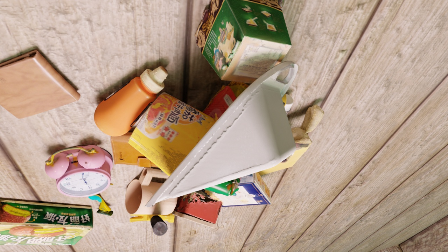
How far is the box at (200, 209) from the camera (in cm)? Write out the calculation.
Edge pixels: (177, 199), (219, 213)
Actual size ≈ 11.1 cm
Size in pixels = √((219 − 177)² + (213 − 199)²) = 44 px
Focal length ≈ 320 px
Depth = focal length × actual size ÷ size in pixels = 320 × 11.1 ÷ 44 = 80.7 cm
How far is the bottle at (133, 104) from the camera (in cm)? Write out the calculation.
Edge pixels: (163, 67), (100, 130)
Actual size ≈ 15.0 cm
Size in pixels = √((163 − 100)² + (130 − 67)²) = 89 px
Depth = focal length × actual size ÷ size in pixels = 320 × 15.0 ÷ 89 = 53.9 cm
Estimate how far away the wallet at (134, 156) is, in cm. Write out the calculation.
Edge pixels: (110, 137), (157, 167)
Actual size ≈ 11.7 cm
Size in pixels = √((157 − 110)² + (167 − 137)²) = 56 px
Depth = focal length × actual size ÷ size in pixels = 320 × 11.7 ÷ 56 = 66.9 cm
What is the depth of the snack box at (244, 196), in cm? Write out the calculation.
Edge pixels: (204, 192), (268, 188)
Actual size ≈ 17.7 cm
Size in pixels = √((268 − 204)² + (192 − 188)²) = 64 px
Depth = focal length × actual size ÷ size in pixels = 320 × 17.7 ÷ 64 = 88.5 cm
